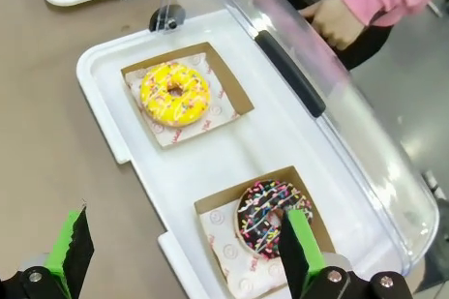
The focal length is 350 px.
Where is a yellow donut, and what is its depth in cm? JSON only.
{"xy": [175, 96], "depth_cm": 49.0}
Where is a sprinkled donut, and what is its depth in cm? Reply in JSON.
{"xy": [264, 200], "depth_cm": 39.3}
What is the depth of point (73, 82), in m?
0.487
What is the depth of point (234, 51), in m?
0.545
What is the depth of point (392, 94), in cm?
184.0
